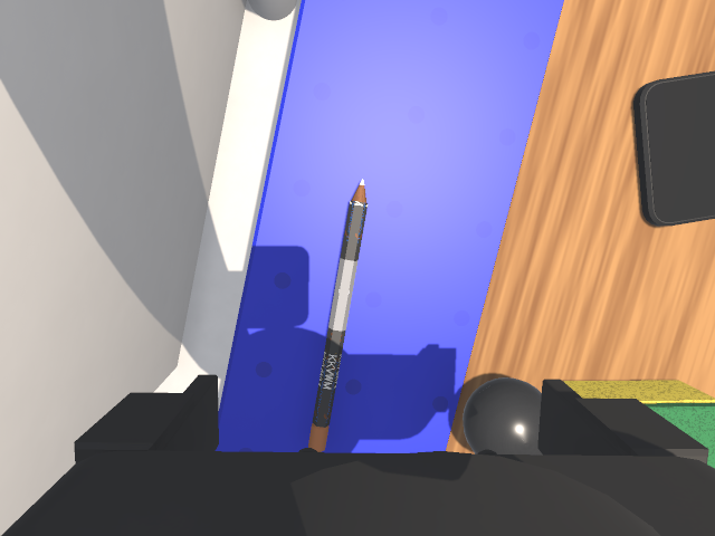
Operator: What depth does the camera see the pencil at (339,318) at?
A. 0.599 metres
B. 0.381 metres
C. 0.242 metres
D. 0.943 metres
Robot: C. 0.242 metres
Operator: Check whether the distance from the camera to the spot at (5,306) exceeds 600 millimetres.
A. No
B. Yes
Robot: A. No
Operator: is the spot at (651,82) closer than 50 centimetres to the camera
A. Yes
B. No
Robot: A. Yes
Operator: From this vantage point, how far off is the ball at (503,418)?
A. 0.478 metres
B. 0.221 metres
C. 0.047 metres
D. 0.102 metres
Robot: B. 0.221 metres
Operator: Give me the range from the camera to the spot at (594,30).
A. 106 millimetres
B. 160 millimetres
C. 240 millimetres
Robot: C. 240 millimetres
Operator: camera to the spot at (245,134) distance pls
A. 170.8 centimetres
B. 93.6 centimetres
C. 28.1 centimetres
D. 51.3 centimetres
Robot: B. 93.6 centimetres
